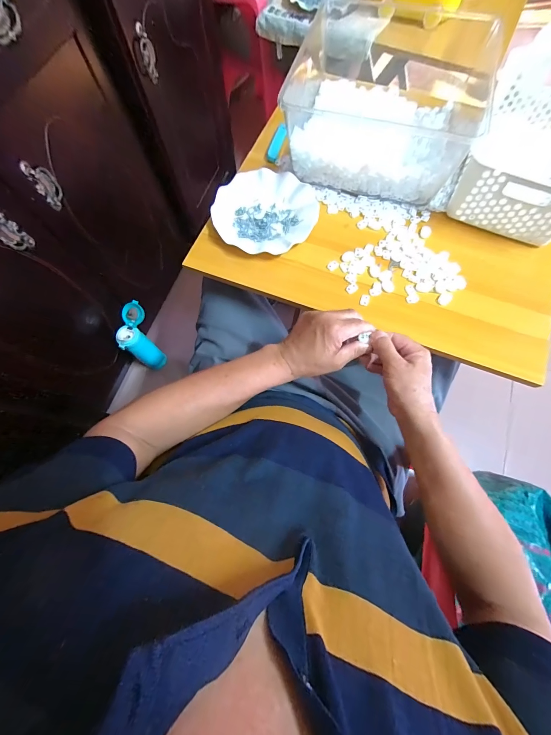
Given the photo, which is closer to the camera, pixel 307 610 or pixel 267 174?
pixel 307 610

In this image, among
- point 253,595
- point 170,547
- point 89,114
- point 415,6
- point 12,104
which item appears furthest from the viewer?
point 415,6

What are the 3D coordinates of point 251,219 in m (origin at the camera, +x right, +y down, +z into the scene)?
(-0.043, -0.270, 0.538)

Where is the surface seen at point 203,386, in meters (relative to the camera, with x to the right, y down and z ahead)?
(-0.091, 0.025, 0.375)

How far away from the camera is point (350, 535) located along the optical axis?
0.843 ft

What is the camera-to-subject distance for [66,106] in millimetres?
536

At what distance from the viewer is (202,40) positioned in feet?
2.495

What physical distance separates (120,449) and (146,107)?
76.9 cm

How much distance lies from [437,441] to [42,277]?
0.781 meters

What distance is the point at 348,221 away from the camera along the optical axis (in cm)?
53.7

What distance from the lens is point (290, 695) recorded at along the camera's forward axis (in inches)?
5.99

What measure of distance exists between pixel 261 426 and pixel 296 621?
0.196 meters

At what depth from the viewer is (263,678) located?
0.154m

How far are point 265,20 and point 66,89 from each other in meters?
0.588

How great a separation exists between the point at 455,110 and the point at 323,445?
698mm

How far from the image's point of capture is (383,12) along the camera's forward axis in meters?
0.728

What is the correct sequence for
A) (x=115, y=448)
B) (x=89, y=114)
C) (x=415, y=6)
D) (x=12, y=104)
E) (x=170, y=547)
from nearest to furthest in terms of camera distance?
(x=170, y=547) < (x=115, y=448) < (x=12, y=104) < (x=89, y=114) < (x=415, y=6)

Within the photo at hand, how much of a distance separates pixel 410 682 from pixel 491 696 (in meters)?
0.077

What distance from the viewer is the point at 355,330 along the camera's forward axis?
393mm

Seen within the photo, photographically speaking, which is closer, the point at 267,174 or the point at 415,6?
the point at 267,174

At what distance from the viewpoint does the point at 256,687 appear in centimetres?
14.9

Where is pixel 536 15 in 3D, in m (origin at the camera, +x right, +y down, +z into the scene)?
(1.331, -1.794, 1.509)

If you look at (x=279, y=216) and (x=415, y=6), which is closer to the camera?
(x=279, y=216)
